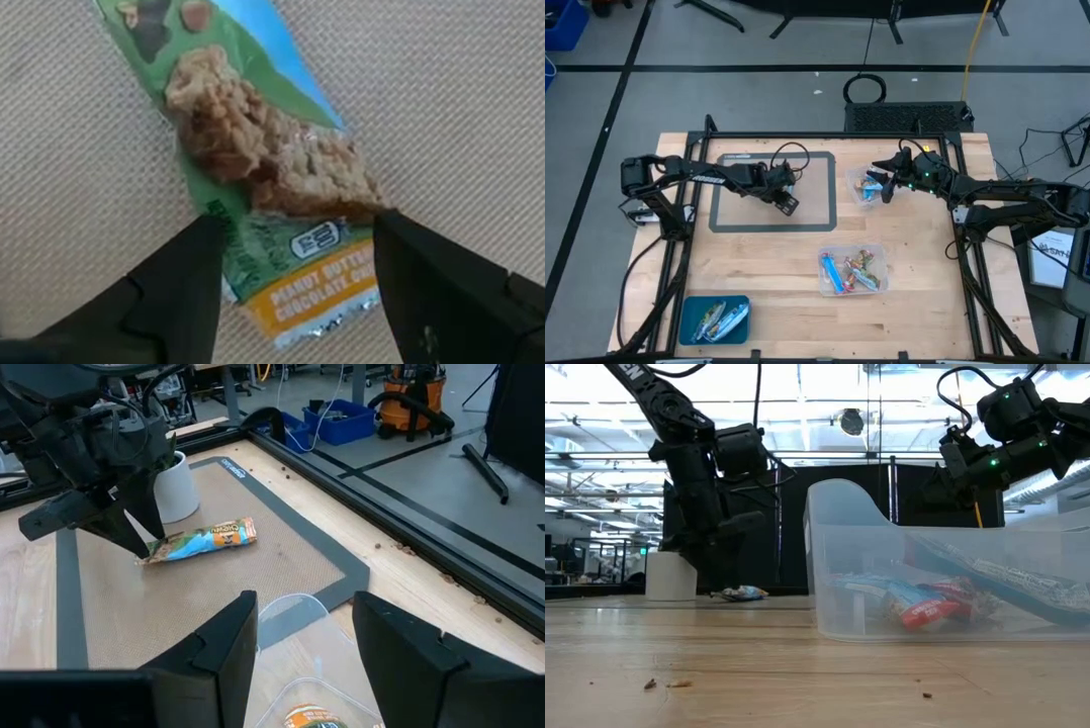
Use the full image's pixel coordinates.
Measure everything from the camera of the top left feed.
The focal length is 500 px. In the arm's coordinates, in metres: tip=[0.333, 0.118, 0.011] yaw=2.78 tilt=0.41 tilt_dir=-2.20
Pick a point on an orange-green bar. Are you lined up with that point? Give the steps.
Orange-green bar: pixel (212, 111)
Where the gripper would land: (292, 225)
Error right in the image ≈ -0.018 m
Error up in the image ≈ 0.024 m
Image right, in the arm's axes = (cos(yaw), sin(yaw)) = (cos(2.78), sin(2.78)) = (-0.935, 0.354)
Image up, in the arm's axes = (-sin(yaw), cos(yaw)) = (-0.354, -0.935)
Move = error right · image right + error up · image up = -0.018 · (-0.935, 0.354) + 0.024 · (-0.354, -0.935) = (0.008, -0.029) m
Goal = tip + move = (0.333, 0.118) + (0.008, -0.029) = (0.341, 0.089) m
Distance to move = √(0.008² + (-0.029)²) = 0.030 m
Lined up (within 0.02 m)? 0.030 ≥ 0.02, so no
